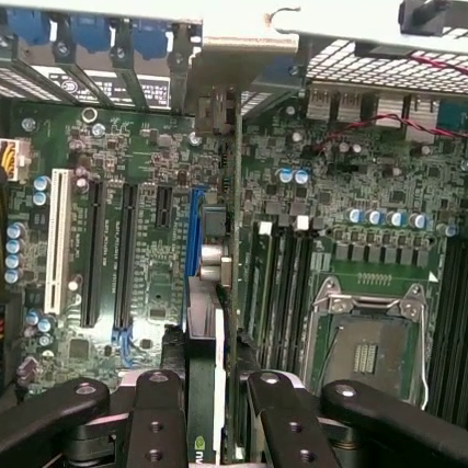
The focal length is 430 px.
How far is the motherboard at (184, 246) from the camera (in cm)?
26.4
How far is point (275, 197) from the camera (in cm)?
26.6
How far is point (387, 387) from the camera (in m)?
0.276
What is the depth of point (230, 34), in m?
0.108
